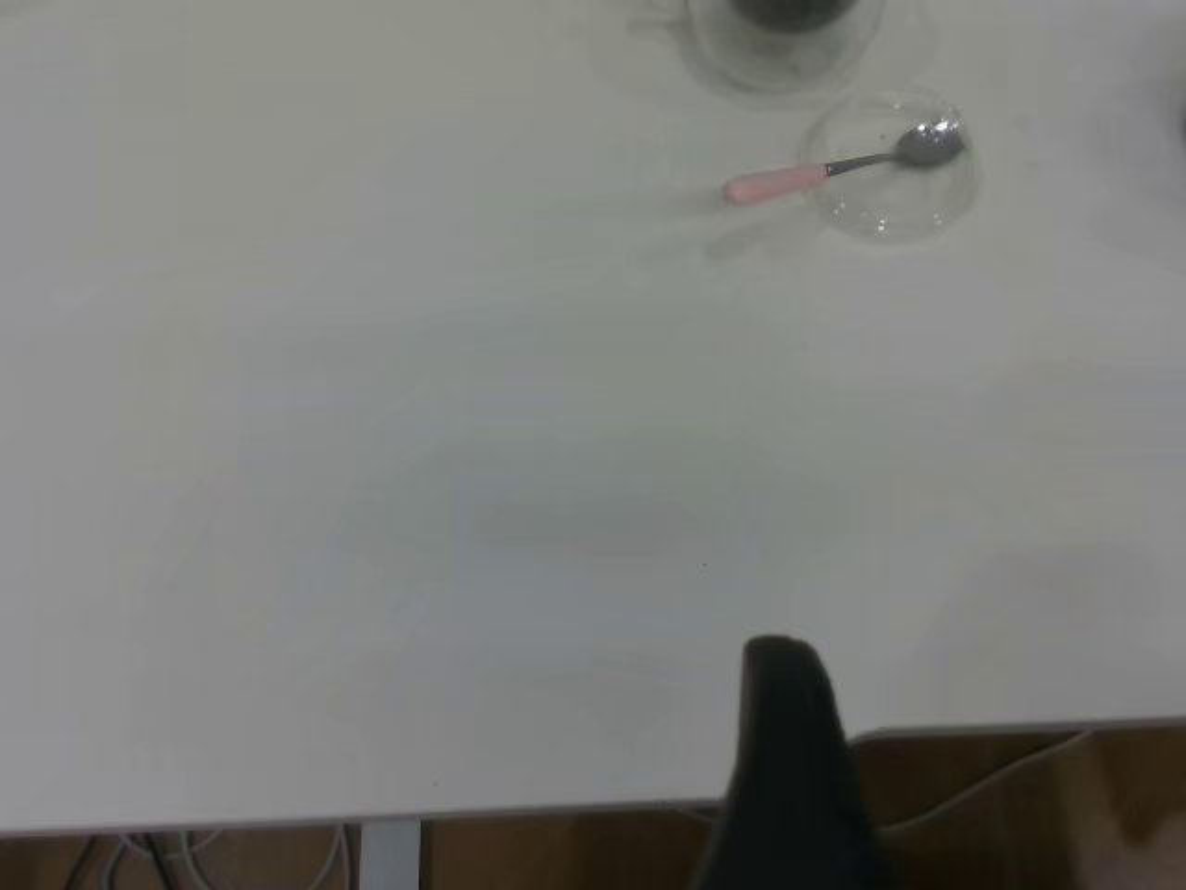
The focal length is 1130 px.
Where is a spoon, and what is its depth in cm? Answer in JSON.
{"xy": [933, 143], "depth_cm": 58.7}
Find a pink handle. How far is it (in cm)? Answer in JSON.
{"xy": [747, 190], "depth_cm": 57.4}
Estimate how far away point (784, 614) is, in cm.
48.3
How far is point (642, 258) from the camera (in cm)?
56.0
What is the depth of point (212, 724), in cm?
46.4
